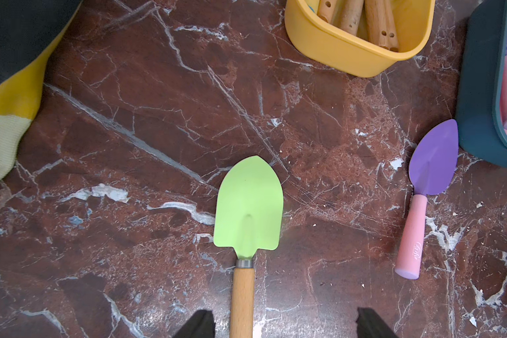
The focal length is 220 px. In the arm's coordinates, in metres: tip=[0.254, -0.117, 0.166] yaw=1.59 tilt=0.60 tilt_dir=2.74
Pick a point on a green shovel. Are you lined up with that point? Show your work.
Green shovel: pixel (248, 210)
Spot straight below the gripper: (246, 255)
Error right in the picture ≈ 0.002 m
Error up in the picture ≈ 0.045 m
Picture right, in the arm's axes = (cos(yaw), sin(yaw)) = (cos(1.59), sin(1.59)) = (-0.019, 1.000)
Picture up, in the arm's axes = (-sin(yaw), cos(yaw)) = (-1.000, -0.019)
Move = error right * picture right + error up * picture up = 0.002 * (-0.019, 1.000) + 0.045 * (-1.000, -0.019) = (-0.045, 0.001) m
Goal = tip + move = (0.254, -0.117) + (-0.045, 0.001) = (0.209, -0.116) m
Distance to move = sqrt((-0.045)^2 + 0.001^2) = 0.045 m
Lined up (within 0.02 m)? 0.045 >= 0.02, so no
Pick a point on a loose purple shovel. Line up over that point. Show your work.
Loose purple shovel: pixel (433, 162)
Spot straight below the gripper: (246, 255)
Error right in the picture ≈ 0.258 m
Error up in the picture ≈ 0.107 m
Picture right, in the arm's axes = (cos(yaw), sin(yaw)) = (cos(1.59), sin(1.59)) = (-0.019, 1.000)
Picture up, in the arm's axes = (-sin(yaw), cos(yaw)) = (-1.000, -0.019)
Move = error right * picture right + error up * picture up = 0.258 * (-0.019, 1.000) + 0.107 * (-1.000, -0.019) = (-0.112, 0.256) m
Goal = tip + move = (0.254, -0.117) + (-0.112, 0.256) = (0.142, 0.139) m
Distance to move = sqrt((-0.112)^2 + 0.256^2) = 0.279 m
Already lined up (within 0.02 m)? 0.279 >= 0.02, so no
